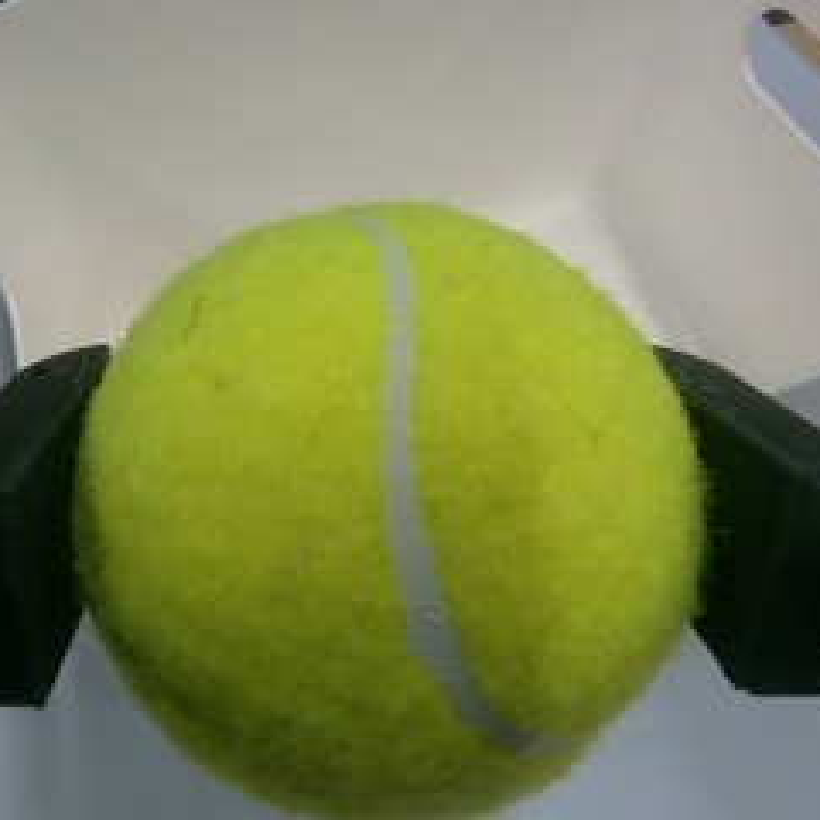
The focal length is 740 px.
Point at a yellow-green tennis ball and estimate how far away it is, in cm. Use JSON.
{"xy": [387, 497], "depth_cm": 6.5}
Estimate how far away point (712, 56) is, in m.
0.258
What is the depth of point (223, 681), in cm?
6.8
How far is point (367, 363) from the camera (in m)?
0.067
